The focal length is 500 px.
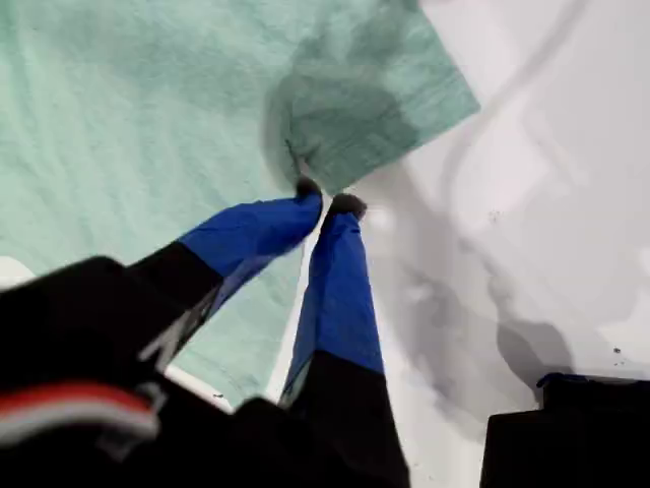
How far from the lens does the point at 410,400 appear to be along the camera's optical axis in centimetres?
30.8

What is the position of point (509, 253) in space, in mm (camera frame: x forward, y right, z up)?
(243, 91, -5)

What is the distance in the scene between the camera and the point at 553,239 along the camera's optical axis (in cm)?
23.4

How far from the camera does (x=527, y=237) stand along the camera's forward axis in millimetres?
237

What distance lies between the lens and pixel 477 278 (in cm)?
25.5

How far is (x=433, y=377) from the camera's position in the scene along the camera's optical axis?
29.2 centimetres

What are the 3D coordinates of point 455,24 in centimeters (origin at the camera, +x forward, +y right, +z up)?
(20.8, 5.5, 9.1)

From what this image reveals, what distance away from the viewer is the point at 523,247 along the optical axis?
24.0 cm

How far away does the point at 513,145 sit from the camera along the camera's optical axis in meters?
0.22

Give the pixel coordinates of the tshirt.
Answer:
(132, 111)

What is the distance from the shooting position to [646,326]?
23.5 centimetres
